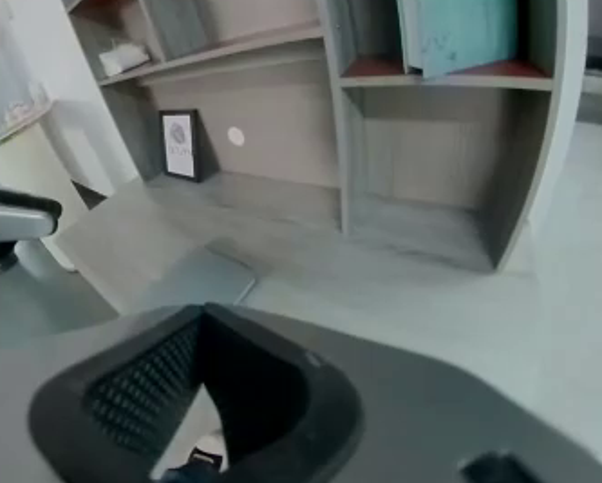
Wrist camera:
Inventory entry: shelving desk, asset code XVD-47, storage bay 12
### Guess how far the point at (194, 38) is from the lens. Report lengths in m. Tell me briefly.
Approximately 0.410 m.

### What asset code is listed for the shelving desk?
XVD-47

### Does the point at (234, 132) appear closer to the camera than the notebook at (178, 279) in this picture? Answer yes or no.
No

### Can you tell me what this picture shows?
It shows a tilted view of a pale desk with built-in shelves, with dark gripper parts in the foreground.

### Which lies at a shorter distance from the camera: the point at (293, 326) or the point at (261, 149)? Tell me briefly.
Going with the point at (293, 326).

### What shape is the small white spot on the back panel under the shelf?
It is round.

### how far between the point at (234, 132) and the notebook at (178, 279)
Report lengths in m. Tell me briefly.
The distance is about 0.374 m.

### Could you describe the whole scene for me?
A light wood-toned desk with open shelving is seen at a tilt, holding a dark-framed picture and a flat grey item on its surface. A teal item sits on an upper shelf, and part of a chair shows at the left. Dark parts, including a hollow piece with a textured inner wall, fill the foreground.

